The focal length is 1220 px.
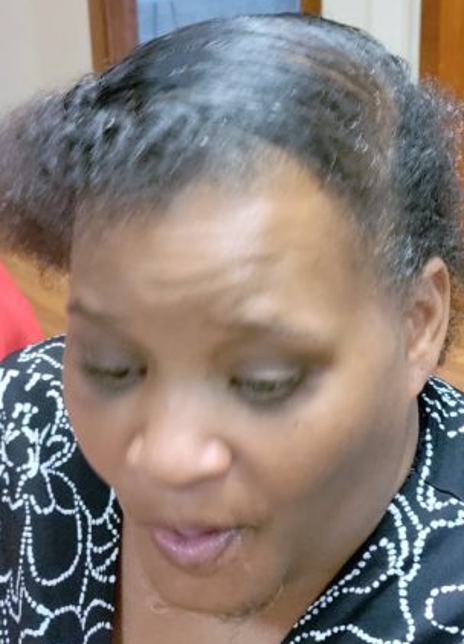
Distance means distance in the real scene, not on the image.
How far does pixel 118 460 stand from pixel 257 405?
0.08 m

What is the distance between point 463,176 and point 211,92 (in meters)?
0.18

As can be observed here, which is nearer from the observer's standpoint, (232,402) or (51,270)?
(232,402)

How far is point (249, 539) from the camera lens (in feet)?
1.95

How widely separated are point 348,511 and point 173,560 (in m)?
0.10

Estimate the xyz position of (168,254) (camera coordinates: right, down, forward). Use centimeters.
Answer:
(-3, -3, 57)

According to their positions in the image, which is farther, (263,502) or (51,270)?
(51,270)

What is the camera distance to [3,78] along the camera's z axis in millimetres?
4423

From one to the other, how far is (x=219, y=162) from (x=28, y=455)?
33 cm

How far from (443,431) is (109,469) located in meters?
0.22

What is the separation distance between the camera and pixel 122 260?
1.91ft

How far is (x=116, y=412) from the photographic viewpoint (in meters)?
0.60

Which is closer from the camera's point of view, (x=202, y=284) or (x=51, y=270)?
(x=202, y=284)

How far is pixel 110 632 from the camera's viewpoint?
76 cm

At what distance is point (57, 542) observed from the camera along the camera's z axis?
0.80 metres

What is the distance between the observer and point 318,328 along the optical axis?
22.3 inches

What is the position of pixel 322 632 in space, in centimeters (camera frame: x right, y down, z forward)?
(5, 17, 67)

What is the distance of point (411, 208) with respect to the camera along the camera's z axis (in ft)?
2.04

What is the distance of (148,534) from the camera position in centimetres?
62

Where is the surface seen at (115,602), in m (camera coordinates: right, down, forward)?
(-0.07, 0.17, 0.77)

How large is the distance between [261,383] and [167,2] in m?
5.45
